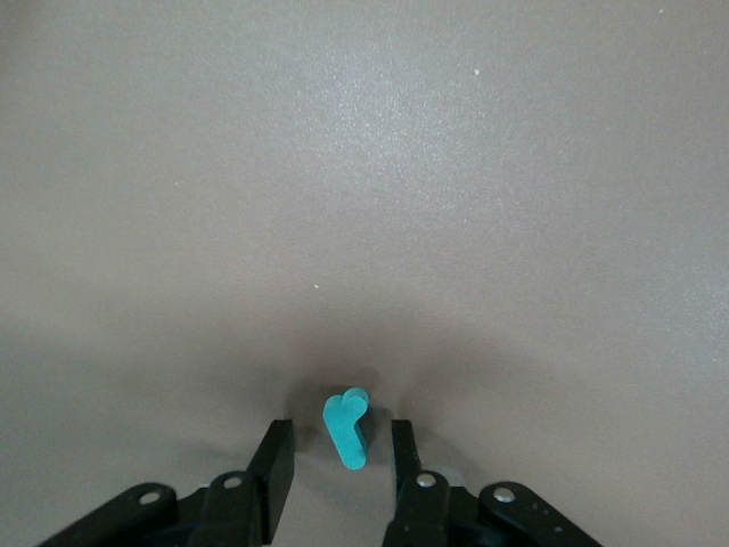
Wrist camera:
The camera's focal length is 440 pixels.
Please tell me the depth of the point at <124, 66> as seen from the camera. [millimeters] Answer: 149 millimeters
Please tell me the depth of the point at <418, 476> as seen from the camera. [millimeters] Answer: 118 millimeters
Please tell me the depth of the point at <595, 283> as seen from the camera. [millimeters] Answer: 156 millimeters
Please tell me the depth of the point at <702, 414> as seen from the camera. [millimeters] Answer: 160 millimeters
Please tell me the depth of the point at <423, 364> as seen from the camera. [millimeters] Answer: 158 millimeters
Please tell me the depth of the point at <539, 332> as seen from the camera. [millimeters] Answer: 157 millimeters
